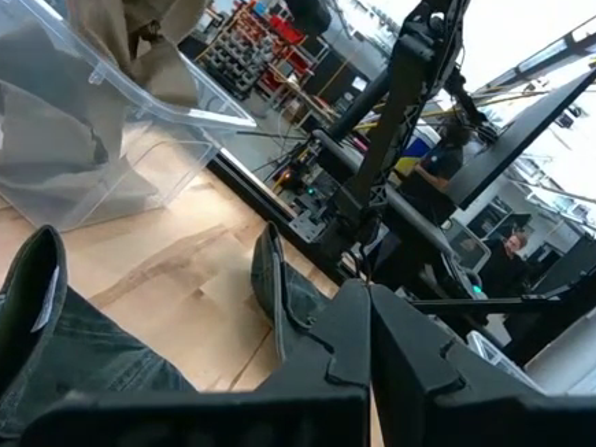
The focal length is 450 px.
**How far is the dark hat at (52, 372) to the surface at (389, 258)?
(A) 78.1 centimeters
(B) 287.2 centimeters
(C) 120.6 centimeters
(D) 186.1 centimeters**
A

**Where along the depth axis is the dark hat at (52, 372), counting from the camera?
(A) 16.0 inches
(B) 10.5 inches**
B

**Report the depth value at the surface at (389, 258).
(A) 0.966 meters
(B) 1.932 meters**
A

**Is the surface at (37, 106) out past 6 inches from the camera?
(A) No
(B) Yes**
B

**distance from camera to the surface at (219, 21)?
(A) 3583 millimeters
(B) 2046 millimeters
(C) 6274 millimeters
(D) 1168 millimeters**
A

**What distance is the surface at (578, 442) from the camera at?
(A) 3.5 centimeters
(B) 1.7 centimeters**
A

